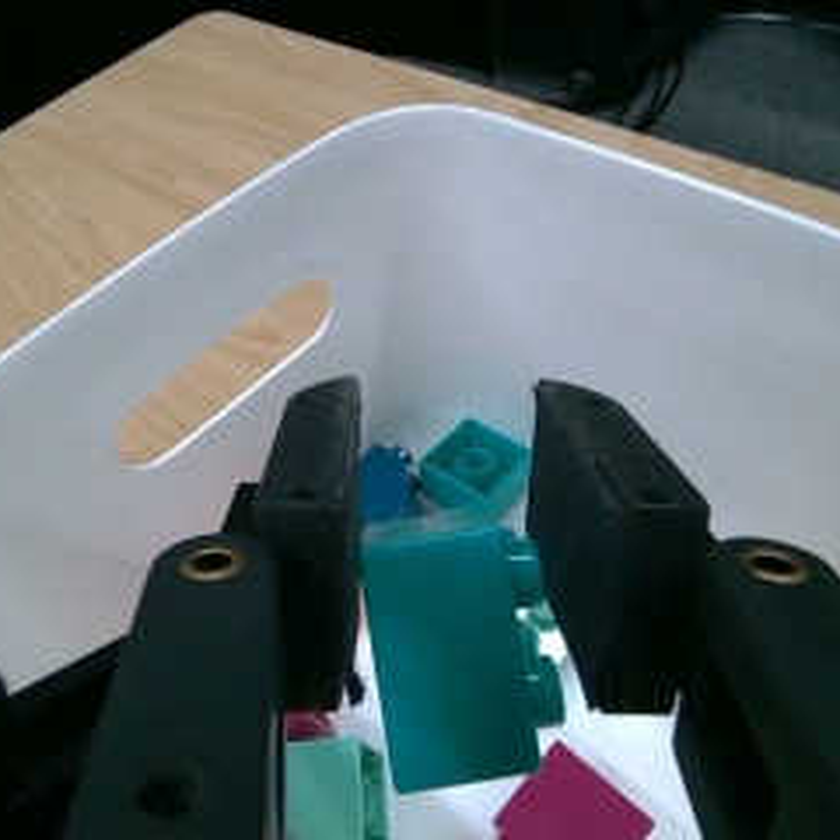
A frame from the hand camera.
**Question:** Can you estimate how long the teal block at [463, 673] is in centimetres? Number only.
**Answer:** 2.8

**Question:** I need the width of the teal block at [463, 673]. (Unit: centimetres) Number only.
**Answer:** 1.9

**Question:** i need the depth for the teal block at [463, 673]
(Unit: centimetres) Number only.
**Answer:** 8.7

